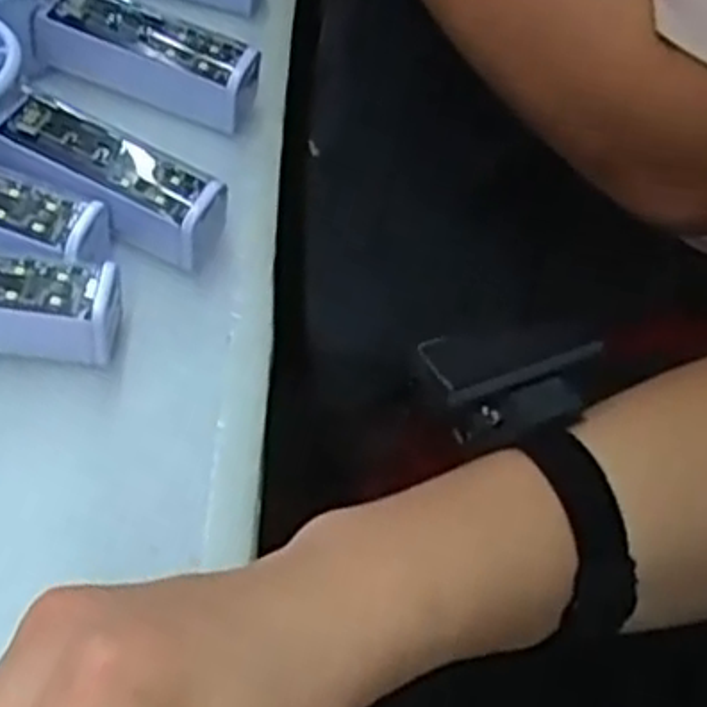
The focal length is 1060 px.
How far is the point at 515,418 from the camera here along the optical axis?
375 mm

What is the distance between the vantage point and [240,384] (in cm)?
41.1

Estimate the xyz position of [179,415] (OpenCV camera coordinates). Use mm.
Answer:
(-66, 23, 403)

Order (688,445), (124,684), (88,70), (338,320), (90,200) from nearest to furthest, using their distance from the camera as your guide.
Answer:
(124,684), (688,445), (90,200), (88,70), (338,320)

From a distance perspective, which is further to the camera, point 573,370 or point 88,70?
point 88,70

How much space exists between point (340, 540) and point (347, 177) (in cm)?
31.8

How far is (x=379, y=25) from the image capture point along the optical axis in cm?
68.2

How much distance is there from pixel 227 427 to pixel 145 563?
59 millimetres

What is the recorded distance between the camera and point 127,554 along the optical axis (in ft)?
1.216

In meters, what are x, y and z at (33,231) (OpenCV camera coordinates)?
(-0.125, -0.047, 0.407)

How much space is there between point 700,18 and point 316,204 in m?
0.274

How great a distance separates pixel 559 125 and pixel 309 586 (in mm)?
227

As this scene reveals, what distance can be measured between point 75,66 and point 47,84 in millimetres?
22

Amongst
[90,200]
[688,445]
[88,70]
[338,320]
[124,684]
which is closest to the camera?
[124,684]

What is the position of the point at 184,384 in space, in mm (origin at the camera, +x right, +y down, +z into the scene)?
(-65, 12, 411)

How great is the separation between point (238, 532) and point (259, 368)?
67mm

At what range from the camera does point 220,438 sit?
39.8 centimetres

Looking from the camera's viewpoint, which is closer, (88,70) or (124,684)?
(124,684)

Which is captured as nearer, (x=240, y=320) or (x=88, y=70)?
(x=240, y=320)

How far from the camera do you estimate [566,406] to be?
381 mm

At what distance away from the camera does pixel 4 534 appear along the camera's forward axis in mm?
370

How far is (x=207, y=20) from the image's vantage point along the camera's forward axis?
0.534 meters

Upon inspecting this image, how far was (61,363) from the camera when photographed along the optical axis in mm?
403
